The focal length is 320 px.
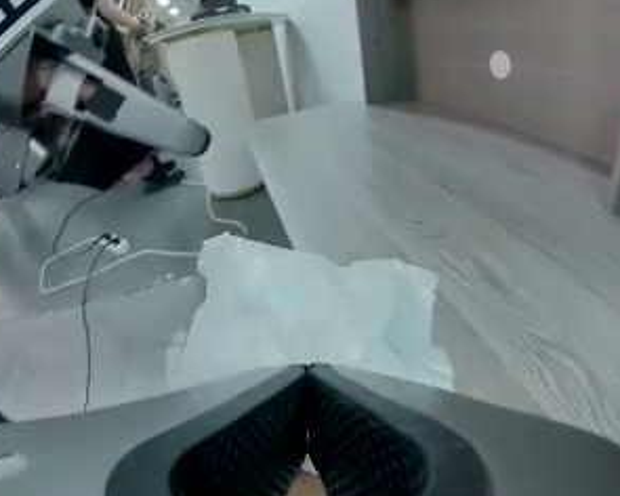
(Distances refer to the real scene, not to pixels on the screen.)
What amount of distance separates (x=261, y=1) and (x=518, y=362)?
283.0 centimetres

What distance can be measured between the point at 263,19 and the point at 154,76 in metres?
2.96

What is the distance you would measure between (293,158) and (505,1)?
455 millimetres

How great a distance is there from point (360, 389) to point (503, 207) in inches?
11.92

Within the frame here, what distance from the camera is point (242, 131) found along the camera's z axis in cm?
132.4

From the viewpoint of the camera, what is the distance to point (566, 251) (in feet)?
0.79

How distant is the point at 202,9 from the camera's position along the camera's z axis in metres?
2.21

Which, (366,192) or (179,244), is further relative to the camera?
(179,244)

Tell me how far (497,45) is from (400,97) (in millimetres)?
328

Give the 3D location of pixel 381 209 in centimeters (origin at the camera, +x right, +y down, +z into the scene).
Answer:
(7.8, -4.2, 33.7)

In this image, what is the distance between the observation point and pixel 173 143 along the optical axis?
191 millimetres

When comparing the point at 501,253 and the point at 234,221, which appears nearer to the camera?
the point at 501,253

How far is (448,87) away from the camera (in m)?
0.61

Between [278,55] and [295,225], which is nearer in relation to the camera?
[295,225]

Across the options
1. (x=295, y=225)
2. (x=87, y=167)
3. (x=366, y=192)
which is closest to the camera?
(x=87, y=167)

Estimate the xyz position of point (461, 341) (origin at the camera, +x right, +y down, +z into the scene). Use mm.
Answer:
(99, 63, 196)

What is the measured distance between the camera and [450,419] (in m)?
0.07

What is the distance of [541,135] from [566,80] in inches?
4.14

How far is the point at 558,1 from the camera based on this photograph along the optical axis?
0.980 ft

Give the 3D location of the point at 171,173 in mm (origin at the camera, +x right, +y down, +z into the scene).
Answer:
(-828, -433, 1745)

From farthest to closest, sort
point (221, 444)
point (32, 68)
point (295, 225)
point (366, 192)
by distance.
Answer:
1. point (366, 192)
2. point (295, 225)
3. point (32, 68)
4. point (221, 444)

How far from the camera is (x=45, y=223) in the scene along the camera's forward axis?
1536 mm

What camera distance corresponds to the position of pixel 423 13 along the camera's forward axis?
57.8cm
